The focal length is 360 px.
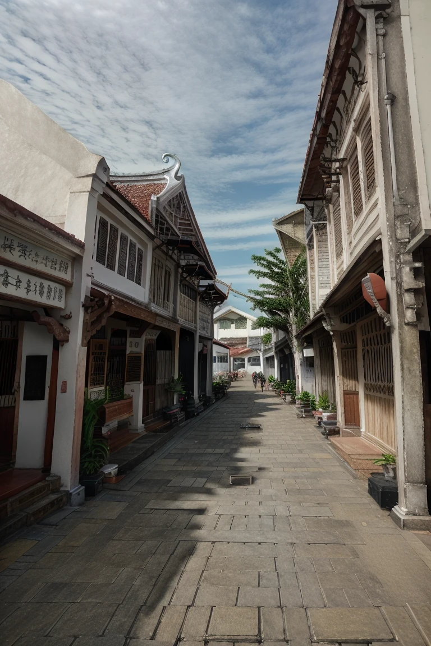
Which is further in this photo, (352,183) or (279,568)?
(352,183)

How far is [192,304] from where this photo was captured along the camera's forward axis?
18.1 meters

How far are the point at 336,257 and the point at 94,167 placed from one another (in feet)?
24.8

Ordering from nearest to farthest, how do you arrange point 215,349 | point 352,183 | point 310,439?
point 352,183, point 310,439, point 215,349

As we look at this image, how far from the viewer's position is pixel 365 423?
9.90 metres

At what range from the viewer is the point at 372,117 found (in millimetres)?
6090

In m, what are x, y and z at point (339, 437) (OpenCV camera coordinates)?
(3.68, 3.39, 10.50)

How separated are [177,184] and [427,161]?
35.0 ft

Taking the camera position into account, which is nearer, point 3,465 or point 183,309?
point 3,465

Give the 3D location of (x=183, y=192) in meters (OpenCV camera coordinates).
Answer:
(-1.43, -5.90, 15.98)

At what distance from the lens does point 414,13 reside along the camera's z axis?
6.02 m

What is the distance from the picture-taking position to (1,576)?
421 centimetres

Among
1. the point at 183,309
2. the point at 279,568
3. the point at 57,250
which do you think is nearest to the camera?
the point at 279,568

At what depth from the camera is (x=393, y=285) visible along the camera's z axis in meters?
5.55

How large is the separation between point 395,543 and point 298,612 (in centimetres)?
209

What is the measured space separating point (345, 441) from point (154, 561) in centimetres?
684

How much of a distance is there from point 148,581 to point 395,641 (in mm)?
2538

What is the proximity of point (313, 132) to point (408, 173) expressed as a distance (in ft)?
16.4

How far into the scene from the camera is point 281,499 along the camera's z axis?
255 inches

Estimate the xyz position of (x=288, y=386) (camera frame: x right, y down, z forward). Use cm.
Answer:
(473, 415, 2312)

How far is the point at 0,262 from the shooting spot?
16.6 ft

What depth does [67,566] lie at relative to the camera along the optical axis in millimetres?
4402

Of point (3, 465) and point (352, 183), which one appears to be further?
point (352, 183)
